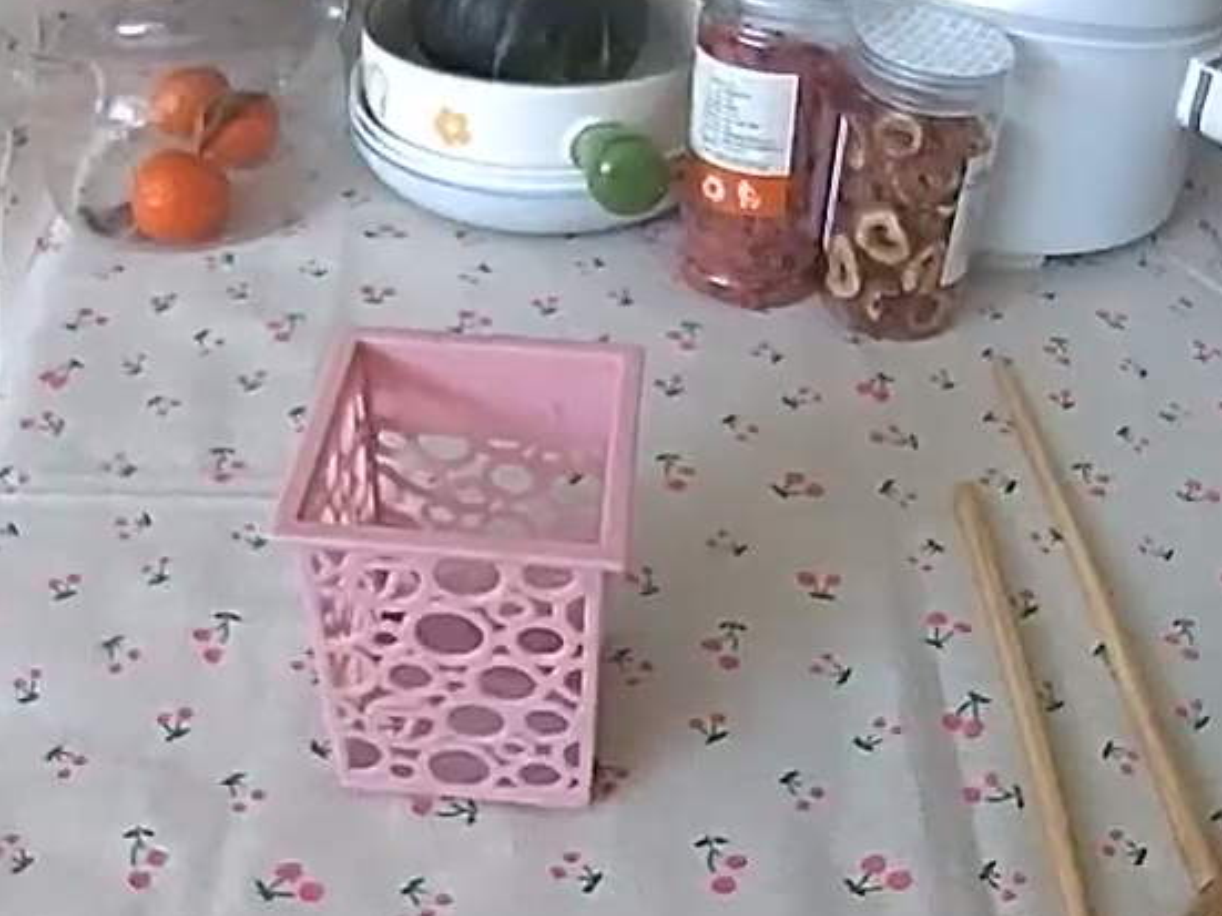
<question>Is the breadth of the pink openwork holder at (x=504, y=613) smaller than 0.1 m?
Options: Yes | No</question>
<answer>Yes</answer>
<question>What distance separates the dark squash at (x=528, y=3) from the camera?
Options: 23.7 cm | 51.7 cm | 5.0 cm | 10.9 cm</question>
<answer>51.7 cm</answer>
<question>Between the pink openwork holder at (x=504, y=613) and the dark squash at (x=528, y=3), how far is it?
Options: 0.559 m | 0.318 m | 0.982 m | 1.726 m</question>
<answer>0.318 m</answer>
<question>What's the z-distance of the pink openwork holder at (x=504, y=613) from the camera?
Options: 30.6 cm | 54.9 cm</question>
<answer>30.6 cm</answer>
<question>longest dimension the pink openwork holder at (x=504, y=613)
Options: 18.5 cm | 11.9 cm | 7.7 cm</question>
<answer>11.9 cm</answer>
